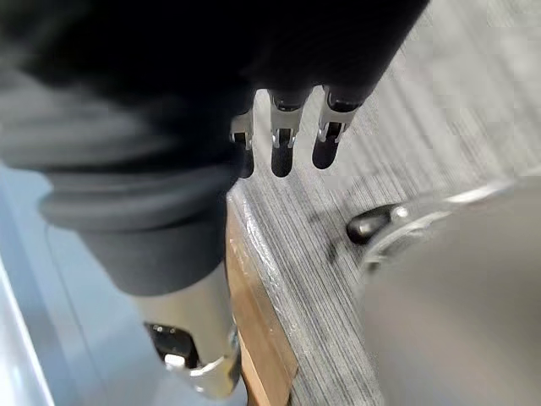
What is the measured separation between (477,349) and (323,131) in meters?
0.14

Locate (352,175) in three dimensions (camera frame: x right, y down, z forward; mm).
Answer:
(186, -80, 538)

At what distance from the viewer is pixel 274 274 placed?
56.5 cm

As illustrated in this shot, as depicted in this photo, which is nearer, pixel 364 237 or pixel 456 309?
pixel 456 309

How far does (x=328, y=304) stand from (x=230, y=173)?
1.733 feet

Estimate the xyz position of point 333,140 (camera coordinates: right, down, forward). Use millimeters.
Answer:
(39, -41, 143)

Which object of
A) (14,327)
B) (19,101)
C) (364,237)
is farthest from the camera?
(364,237)

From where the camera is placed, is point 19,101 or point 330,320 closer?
point 19,101

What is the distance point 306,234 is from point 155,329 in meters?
0.48

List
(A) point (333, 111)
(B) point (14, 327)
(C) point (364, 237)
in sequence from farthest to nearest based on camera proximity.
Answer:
(C) point (364, 237)
(B) point (14, 327)
(A) point (333, 111)

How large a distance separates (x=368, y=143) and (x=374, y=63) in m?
0.52

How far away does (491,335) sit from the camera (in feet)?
0.43

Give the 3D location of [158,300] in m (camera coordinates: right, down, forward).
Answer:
(-0.033, 0.027, 0.079)

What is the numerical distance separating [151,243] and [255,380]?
492mm

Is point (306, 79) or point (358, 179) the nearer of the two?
point (306, 79)

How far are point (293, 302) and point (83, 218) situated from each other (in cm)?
53.9

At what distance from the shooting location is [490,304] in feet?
0.45

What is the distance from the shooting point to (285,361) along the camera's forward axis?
1.813ft

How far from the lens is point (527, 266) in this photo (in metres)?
0.13

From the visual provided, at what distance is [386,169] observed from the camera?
526mm

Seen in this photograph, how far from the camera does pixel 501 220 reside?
0.525 ft

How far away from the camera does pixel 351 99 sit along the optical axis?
8.7 cm

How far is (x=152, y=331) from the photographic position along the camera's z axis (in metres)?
0.09
